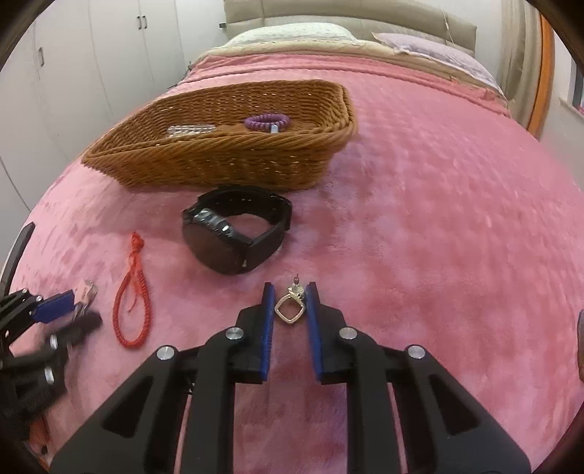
Distance of the surface at <205, 148> from the lens in meters? Number only. Answer: 0.132
Depth of the surface at <441, 360> from the viewer in meters? Number only. Answer: 0.089
If I'm looking through this camera, how far away is the surface at <205, 166> in meters? Number only. Answer: 0.160
Is the surface at <403, 284> out past 0.2 m from the camera? Reply YES or NO. Answer: NO
From the camera, how far is the surface at <320, 70> in meters? Number only. Answer: 0.633
What's the depth of the surface at <431, 197> in this frame in meters? Number only. Answer: 0.171
For this image, determine the depth of the surface at <408, 342>. Report lengths in meters. Number only. Answer: 0.100
